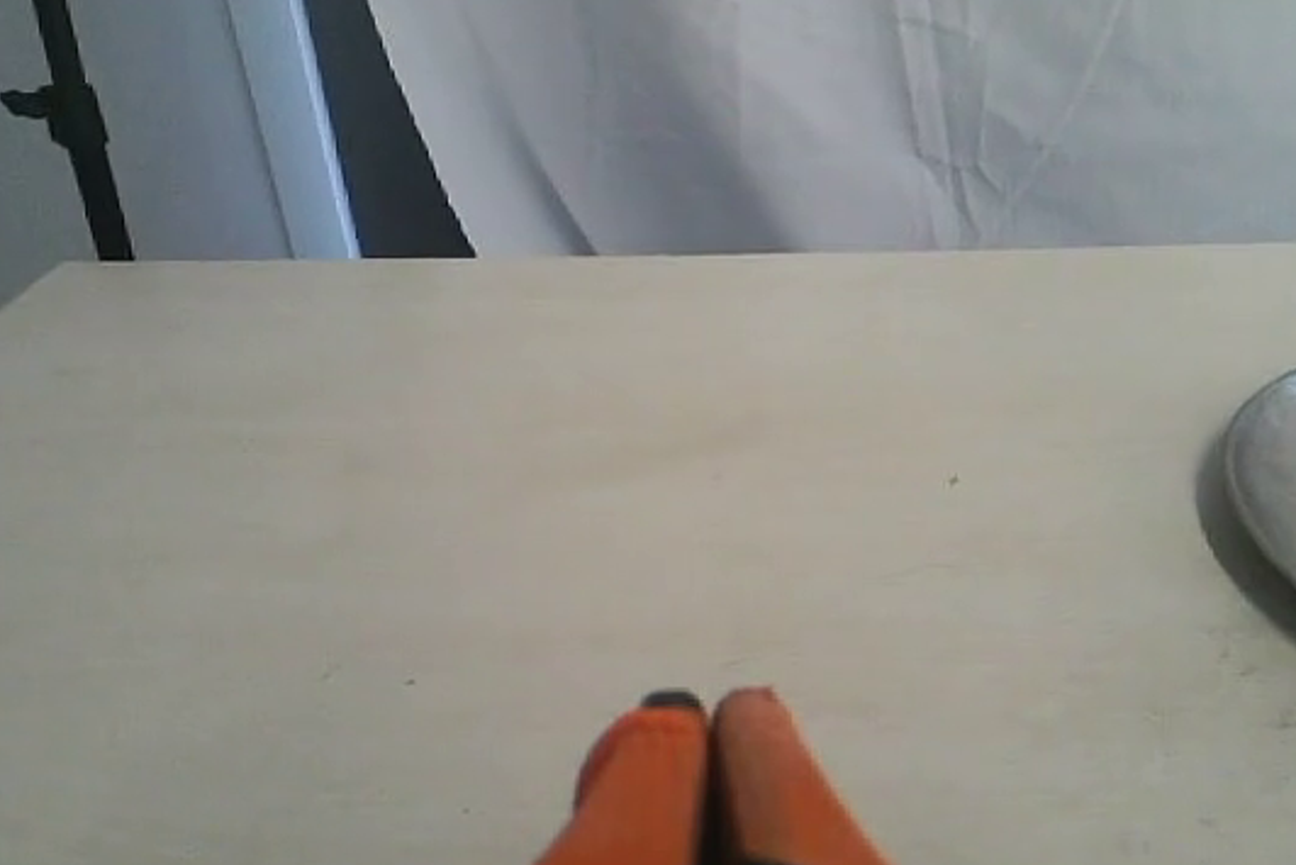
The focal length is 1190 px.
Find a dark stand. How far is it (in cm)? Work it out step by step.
Position in the image: (74, 98)
Opposite edges: (11, 111), (91, 89)
Size in pixels = sqrt((91 - 11)^2 + (111 - 89)^2) = 83 px
Physical size: about 4.4 cm
Distance from the camera = focal length * physical size / size in pixels = 1190 * 4.4 / 83 = 63.1 cm
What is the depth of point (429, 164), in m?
0.751
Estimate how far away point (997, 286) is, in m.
0.615
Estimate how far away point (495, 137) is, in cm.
76.7
